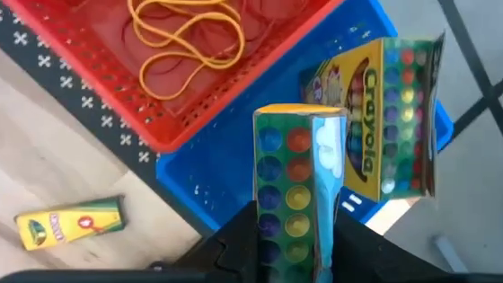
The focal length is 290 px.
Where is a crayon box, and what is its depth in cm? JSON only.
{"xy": [287, 187], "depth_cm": 8.1}
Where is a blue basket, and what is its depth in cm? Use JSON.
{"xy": [242, 170], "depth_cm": 23.0}
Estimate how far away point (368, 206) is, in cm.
18.4
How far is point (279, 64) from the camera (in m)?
0.219
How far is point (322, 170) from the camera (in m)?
0.080
